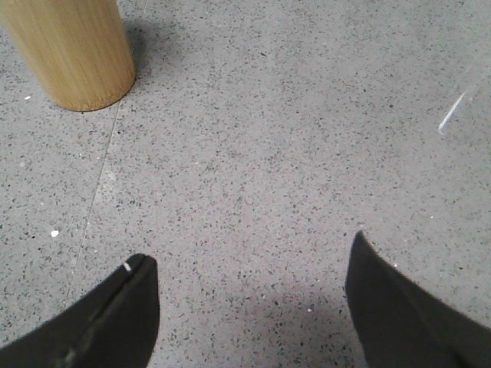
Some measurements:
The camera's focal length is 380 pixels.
In the left-right direction, the bamboo cylinder at [72, 42] is displaced from the claw by 12.2 centimetres to the left.
The along-axis distance from the fingertips to the bamboo cylinder at [72, 42] works out to 17.9 centimetres.
